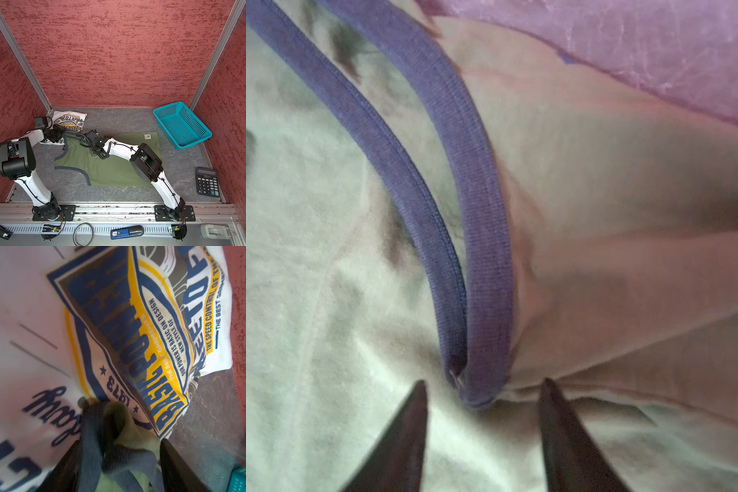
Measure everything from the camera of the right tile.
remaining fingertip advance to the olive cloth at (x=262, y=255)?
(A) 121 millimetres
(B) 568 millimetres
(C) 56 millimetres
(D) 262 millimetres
C
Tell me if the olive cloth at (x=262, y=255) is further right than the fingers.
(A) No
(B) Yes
A
